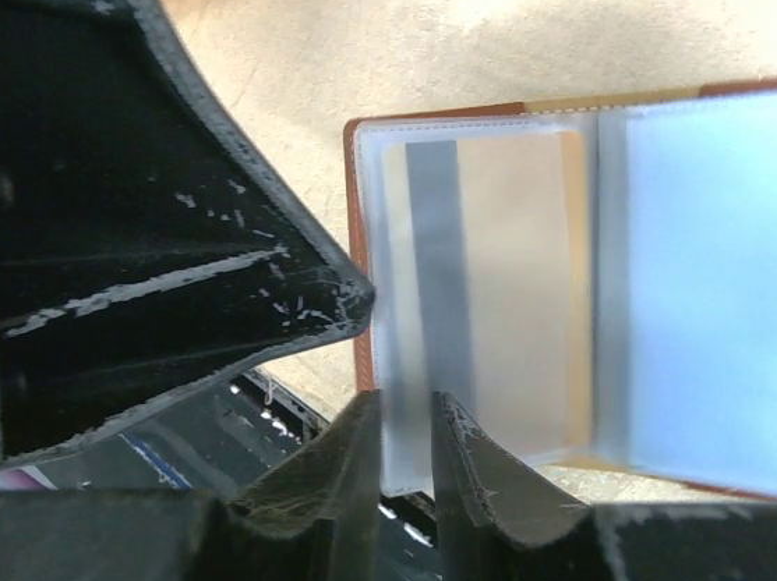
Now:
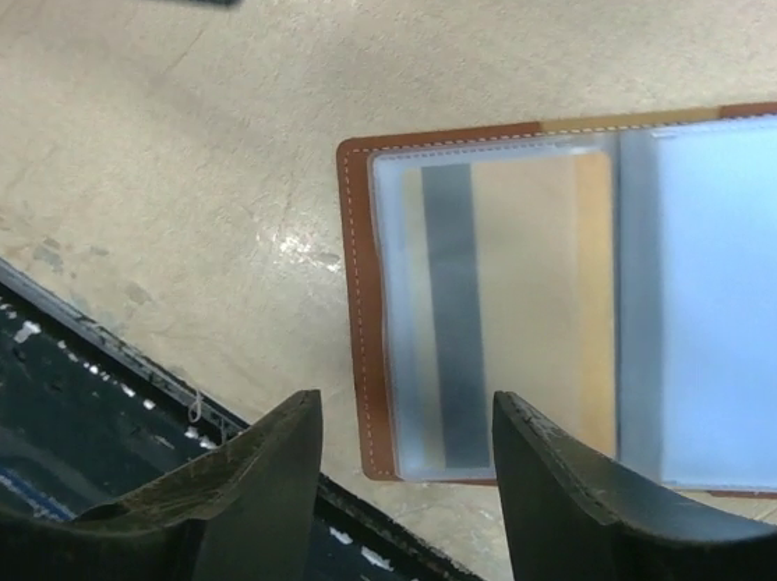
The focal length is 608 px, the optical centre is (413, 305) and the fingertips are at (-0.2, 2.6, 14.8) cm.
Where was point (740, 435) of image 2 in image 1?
[713, 428]
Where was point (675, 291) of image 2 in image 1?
[644, 279]
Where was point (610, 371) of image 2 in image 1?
[585, 359]
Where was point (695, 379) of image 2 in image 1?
[668, 368]
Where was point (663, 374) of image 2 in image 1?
[636, 361]
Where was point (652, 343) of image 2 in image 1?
[625, 329]
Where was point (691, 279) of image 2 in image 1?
[659, 267]
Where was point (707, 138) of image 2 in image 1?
[678, 117]
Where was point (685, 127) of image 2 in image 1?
[664, 106]
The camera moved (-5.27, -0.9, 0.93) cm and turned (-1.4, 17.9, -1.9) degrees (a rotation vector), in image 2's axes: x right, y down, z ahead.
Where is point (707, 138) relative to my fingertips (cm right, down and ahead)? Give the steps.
In image 1: (678, 117)
Lens distortion: small
Corrected for the turn = (678, 117) rotated by (1.4, -17.9, 1.9) degrees = (480, 122)
Shift in x = 480 - 707 = -227 px
Pixels from centre = 480 - 413 = 67 px
Depth = (focal length × move right - pixels from centre × move ahead) / shift = (608 × (-5.27) - 67 × 0.93) / (-227) = (-3204.16 - 62.31) / (-227) = -3266.47 / (-227) = 14.4 cm
Right of the camera = (x - centre x) × depth / focal length = (707 - 413) × 14.4 / 608 = 7.0 cm
Down from the camera = (y - centre y) × depth / focal length = (138 - 305) × 14.4 / 608 = -4.0 cm
Offset = (right, down, depth) - fingertips = (7.0, -4.0, 14.4) - (-0.2, 2.6, 14.8) = (7.2, -6.6, -0.4) cm
Between the fingers? no
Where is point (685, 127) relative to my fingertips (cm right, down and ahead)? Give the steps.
In image 1: (664, 106)
Lens distortion: small
Corrected for the turn = (664, 106) rotated by (1.4, -17.9, 1.9) degrees = (468, 110)
Shift in x = 468 - 685 = -217 px
Pixels from centre = 468 - 413 = 55 px
Depth = (focal length × move right - pixels from centre × move ahead) / shift = (608 × (-5.27) - 55 × 0.93) / (-217) = (-3204.16 - 51.15) / (-217) = -3255.31 / (-217) = 15.0 cm
Right of the camera = (x - centre x) × depth / focal length = (685 - 413) × 15.0 / 608 = 6.7 cm
Down from the camera = (y - centre y) × depth / focal length = (127 - 305) × 15.0 / 608 = -4.4 cm
Offset = (right, down, depth) - fingertips = (6.7, -4.4, 15.0) - (-0.2, 2.6, 14.8) = (6.9, -7.0, 0.2) cm
Between the fingers? no
